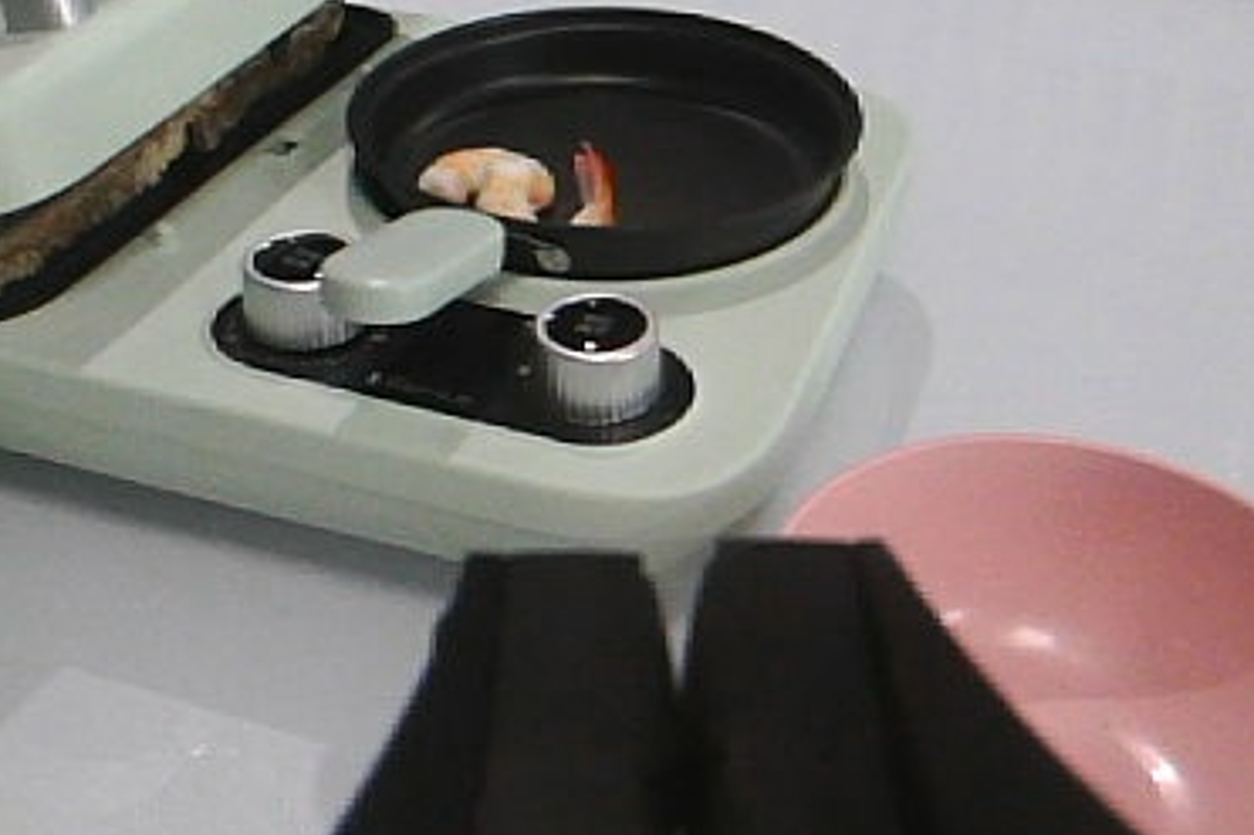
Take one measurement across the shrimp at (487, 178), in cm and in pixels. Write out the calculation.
Real size ≈ 4.1 cm
Endpoints: (429, 162), (553, 196)
Size in the image = √((553 - 429)² + (196 - 162)²) = 129 px
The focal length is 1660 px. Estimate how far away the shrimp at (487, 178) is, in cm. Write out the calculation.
Depth = focal length · real size / size in the image = 1660 · 4.1 / 129 = 52.8 cm
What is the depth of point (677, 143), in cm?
55.7
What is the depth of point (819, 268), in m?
0.480
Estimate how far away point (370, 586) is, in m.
0.444
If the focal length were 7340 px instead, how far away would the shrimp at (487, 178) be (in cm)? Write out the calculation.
Depth = focal length · real size / size in the image = 7340 · 4.1 / 129 = 233.3 cm
